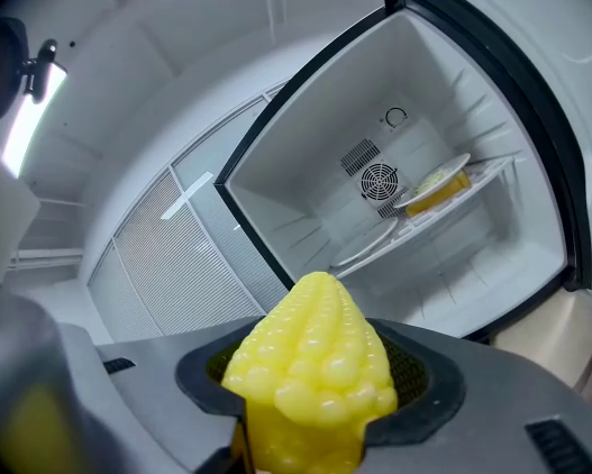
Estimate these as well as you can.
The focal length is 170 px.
> which is deeper point (190, 179) or point (466, 185)
point (190, 179)
> From the camera's point of view, is point (226, 291) more than 2 m away? (yes/no)
no
> Report the depth value at point (276, 293). (in m)
1.30
> Checking: how far is point (447, 174) from my camera right now? (in m)
0.17
> If I'm looking through this camera, how far away is point (236, 276)? (in m)
1.33
> depth of point (213, 108)
(in m)
1.38
